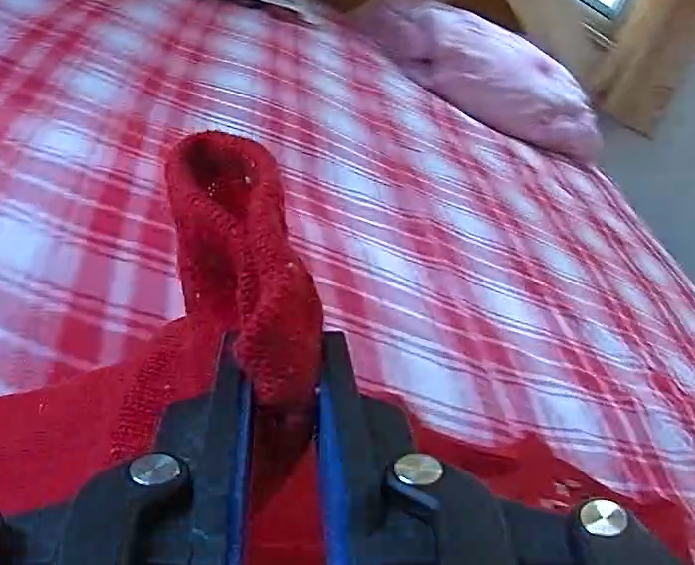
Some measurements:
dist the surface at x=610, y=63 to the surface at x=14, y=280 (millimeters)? 1857 mm
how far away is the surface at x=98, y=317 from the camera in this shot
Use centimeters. 38.5 cm
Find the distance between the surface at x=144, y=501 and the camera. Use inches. 2.9 in
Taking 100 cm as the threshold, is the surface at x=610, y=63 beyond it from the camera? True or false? true
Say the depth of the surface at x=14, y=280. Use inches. 14.5 in
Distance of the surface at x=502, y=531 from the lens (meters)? 0.073 m
